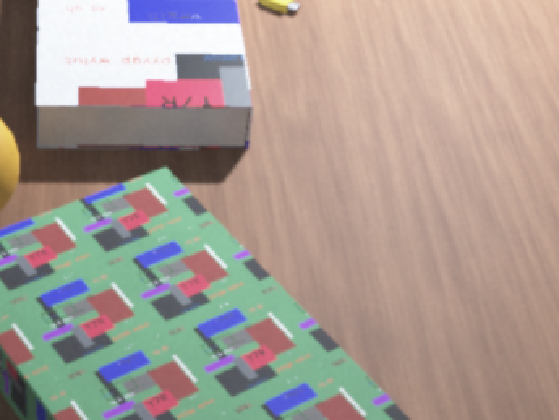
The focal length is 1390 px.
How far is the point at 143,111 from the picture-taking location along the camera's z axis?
0.852m

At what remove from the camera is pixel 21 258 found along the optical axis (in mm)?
733

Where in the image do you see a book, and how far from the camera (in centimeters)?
(140, 46), 89.3 centimeters

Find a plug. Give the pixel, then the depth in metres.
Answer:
(277, 0), 0.996 metres

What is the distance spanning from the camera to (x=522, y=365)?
0.766 m

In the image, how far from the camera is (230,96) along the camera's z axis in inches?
33.98

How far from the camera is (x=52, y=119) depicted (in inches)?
33.38

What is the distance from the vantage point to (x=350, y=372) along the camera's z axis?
0.699 m

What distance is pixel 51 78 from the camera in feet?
2.815
